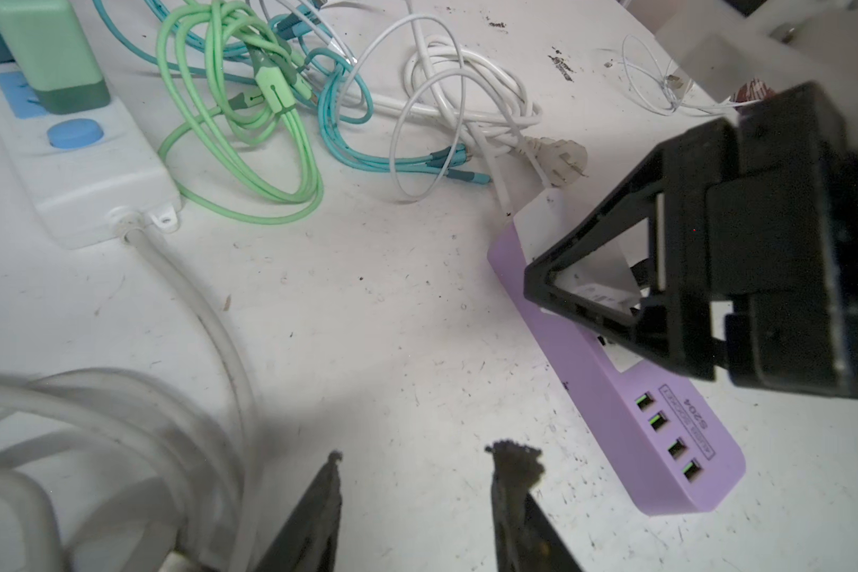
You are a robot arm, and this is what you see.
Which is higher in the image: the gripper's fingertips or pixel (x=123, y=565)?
the gripper's fingertips
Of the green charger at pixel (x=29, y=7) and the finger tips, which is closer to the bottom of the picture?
the finger tips
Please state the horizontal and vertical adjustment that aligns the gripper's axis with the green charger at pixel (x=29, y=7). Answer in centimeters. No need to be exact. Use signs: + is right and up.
-15, 11
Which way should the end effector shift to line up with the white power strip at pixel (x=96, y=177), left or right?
left
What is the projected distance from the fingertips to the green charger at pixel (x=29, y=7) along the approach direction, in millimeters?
107
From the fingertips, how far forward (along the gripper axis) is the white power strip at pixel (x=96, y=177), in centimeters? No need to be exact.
10
